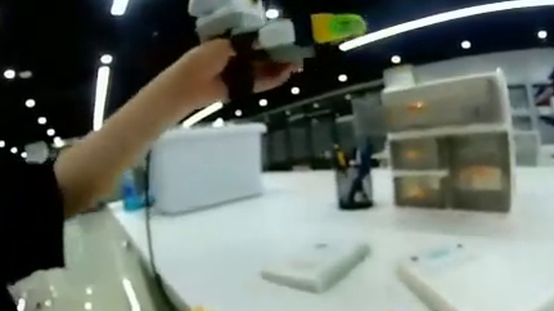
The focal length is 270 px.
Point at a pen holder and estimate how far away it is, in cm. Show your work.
Position in the image: (352, 181)
Opposite edges: (337, 188), (372, 185)
Apparent size = √((372 - 337)² + (188 - 185)²) = 35 px
True size ≈ 7.3 cm
Depth = focal length × true size / apparent size = 270 × 7.3 / 35 = 56.3 cm
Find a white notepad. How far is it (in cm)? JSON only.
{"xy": [492, 300], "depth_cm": 14.7}
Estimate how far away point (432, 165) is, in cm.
42.3
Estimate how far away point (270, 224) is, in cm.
52.9
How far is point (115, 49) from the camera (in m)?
2.851
